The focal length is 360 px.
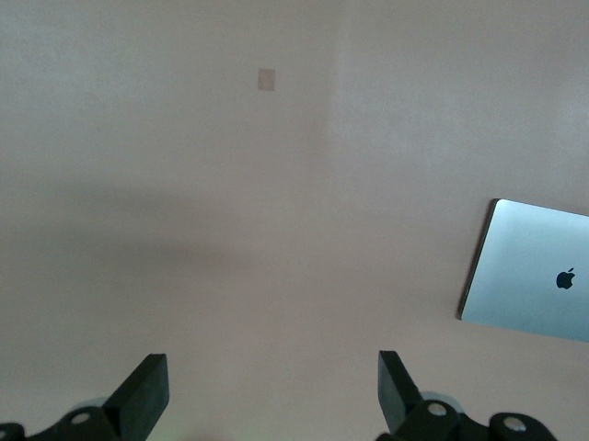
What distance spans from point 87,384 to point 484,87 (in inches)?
31.05

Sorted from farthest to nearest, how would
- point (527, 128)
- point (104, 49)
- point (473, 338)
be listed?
1. point (473, 338)
2. point (527, 128)
3. point (104, 49)

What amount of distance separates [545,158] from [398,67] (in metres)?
0.269

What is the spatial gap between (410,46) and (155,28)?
14.09 inches

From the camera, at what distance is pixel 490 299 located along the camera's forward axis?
23.02 inches

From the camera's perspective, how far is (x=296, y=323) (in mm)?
586

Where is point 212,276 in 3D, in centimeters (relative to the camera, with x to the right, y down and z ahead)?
(-13.5, 8.2, 56.4)

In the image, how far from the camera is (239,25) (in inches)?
19.36

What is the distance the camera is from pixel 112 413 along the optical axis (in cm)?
11.2

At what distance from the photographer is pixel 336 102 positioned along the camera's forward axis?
51.7cm

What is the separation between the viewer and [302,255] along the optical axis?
0.563m

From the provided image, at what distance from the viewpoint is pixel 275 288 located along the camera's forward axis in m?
0.572

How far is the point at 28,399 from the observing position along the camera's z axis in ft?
1.955

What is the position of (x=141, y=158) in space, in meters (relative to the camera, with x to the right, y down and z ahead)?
(-0.230, -0.097, 0.523)

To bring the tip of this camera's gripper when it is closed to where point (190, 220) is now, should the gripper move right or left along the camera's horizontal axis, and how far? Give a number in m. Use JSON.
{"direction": "left", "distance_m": 0.153}

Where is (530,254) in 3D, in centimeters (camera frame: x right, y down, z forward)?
(37.6, 4.8, 57.0)

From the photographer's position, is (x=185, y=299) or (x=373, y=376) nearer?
(x=185, y=299)

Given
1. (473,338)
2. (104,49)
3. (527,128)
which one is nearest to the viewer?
(104,49)

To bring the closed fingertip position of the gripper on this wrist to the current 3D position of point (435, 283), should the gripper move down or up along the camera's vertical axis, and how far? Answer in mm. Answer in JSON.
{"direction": "down", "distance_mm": 34}

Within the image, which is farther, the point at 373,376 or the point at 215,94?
the point at 373,376

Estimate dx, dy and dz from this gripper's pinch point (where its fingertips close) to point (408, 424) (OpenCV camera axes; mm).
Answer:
(41, -6, -65)

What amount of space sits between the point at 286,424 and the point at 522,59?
0.696 meters

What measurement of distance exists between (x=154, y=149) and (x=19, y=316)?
13.81 inches

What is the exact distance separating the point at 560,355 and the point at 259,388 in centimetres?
52.7

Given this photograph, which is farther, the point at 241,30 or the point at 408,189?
the point at 408,189

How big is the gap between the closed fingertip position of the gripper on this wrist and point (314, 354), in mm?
463

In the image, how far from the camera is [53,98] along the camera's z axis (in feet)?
1.645
